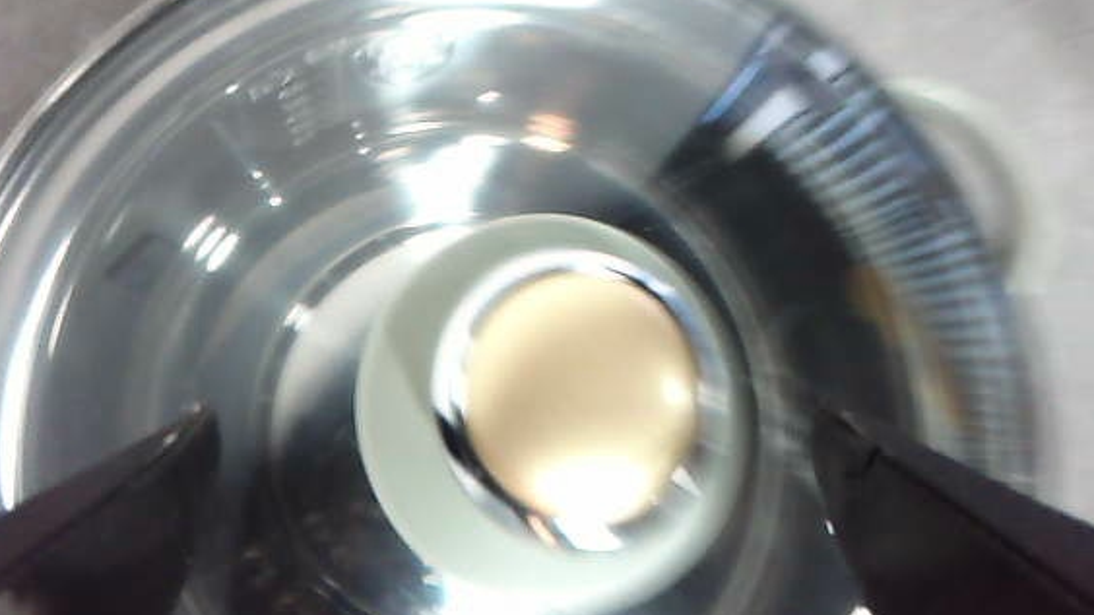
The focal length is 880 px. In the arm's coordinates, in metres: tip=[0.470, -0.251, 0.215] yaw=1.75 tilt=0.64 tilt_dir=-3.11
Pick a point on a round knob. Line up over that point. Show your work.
Round knob: at (579, 410)
Going straight down, the gripper lands at: (513, 436)
Gap right in the image ≈ 0.011 m
Gap up in the image ≈ 0.004 m
Image right, in the arm's axes = (cos(yaw), sin(yaw)) = (cos(1.75), sin(1.75)) = (-0.178, 0.984)
Image up, in the arm's axes = (-sin(yaw), cos(yaw)) = (-0.984, -0.178)
Move = gap right × image right + gap up × image up = 0.011 × (-0.178, 0.984) + 0.004 × (-0.984, -0.178) = (-0.006, 0.010) m
Target = tip + move = (0.470, -0.251) + (-0.006, 0.010) = (0.464, -0.241) m
Length of the move = √((-0.006)² + 0.010²) = 0.012 m
Lined up before moving (within 0.02 m)? 0.012 < 0.02, so yes
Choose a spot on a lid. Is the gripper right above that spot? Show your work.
Lid: at (511, 224)
Going straight down, the gripper lands at: (513, 436)
Gap right in the image ≈ 0.001 m
Gap up in the image ≈ 0.040 m
Image right, in the arm's axes = (cos(yaw), sin(yaw)) = (cos(1.75), sin(1.75)) = (-0.178, 0.984)
Image up, in the arm's axes = (-sin(yaw), cos(yaw)) = (-0.984, -0.178)
Move = gap right × image right + gap up × image up = 0.001 × (-0.178, 0.984) + 0.040 × (-0.984, -0.178) = (-0.040, -0.006) m
Target = tip + move = (0.470, -0.251) + (-0.040, -0.006) = (0.430, -0.257) m
Length of the move = √((-0.040)² + (-0.006)²) = 0.040 m
Lined up (within 0.02 m)? 0.040 ≥ 0.02, so no
